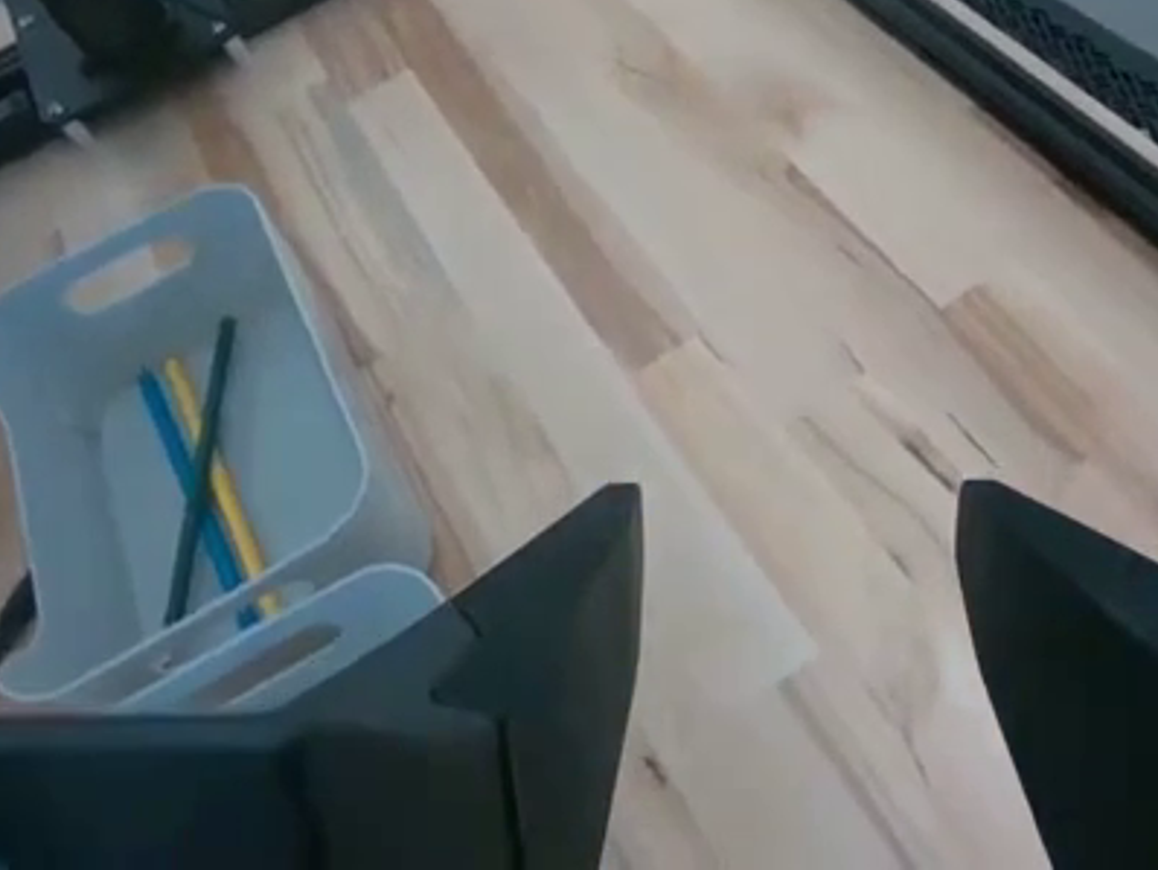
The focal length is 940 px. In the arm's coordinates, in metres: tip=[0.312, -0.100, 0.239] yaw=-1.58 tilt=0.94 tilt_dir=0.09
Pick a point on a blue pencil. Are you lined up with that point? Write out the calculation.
Blue pencil: pixel (219, 548)
Going straight down, the gripper lands at: (840, 804)
Gap right in the image ≈ -0.258 m
Gap up in the image ≈ 0.103 m
Image right, in the arm's axes = (cos(yaw), sin(yaw)) = (cos(-1.58), sin(-1.58)) = (-0.009, -1.000)
Image up, in the arm's axes = (-sin(yaw), cos(yaw)) = (1.000, -0.009)
Move = gap right × image right + gap up × image up = -0.258 × (-0.009, -1.000) + 0.103 × (1.000, -0.009) = (0.105, 0.257) m
New position = tip + move = (0.312, -0.100) + (0.105, 0.257) = (0.417, 0.157) m
Length of the move = √(0.105² + 0.257²) = 0.278 m
Lined up (within 0.02 m)? 0.278 ≥ 0.02, so no
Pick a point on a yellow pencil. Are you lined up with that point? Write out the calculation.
Yellow pencil: pixel (178, 385)
Going straight down, the gripper lands at: (840, 804)
Gap right in the image ≈ -0.302 m
Gap up in the image ≈ 0.186 m
Image right, in the arm's axes = (cos(yaw), sin(yaw)) = (cos(-1.58), sin(-1.58)) = (-0.009, -1.000)
Image up, in the arm's axes = (-sin(yaw), cos(yaw)) = (1.000, -0.009)
Move = gap right × image right + gap up × image up = -0.302 × (-0.009, -1.000) + 0.186 × (1.000, -0.009) = (0.189, 0.300) m
New position = tip + move = (0.312, -0.100) + (0.189, 0.300) = (0.501, 0.200) m
Length of the move = √(0.189² + 0.300²) = 0.355 m
Lined up (within 0.02 m)? 0.355 ≥ 0.02, so no
